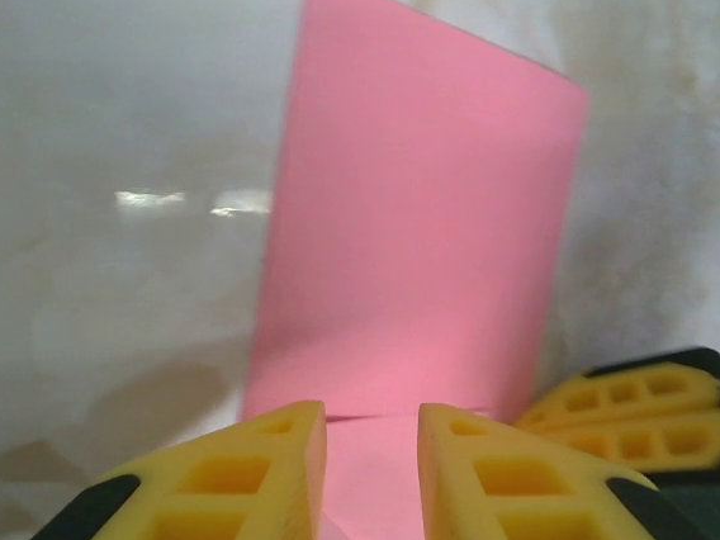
Question: How far is the sheet near (416, 241) from the tool's pointing line, up or down, in the wrist camera image? Give it in centimeters.
Answer: 1.8 centimetres up.

Question: Could you tell me how far to the left or right the sheet near (416, 241) is from the fingers? Give it in centimeters.
Answer: 1.0 centimetres to the right.

Question: Suppose you drive the end effector forward by 3 centimetres. Would you still come up short of the sheet near (416, 241)?
a) Yes b) No
Answer: a

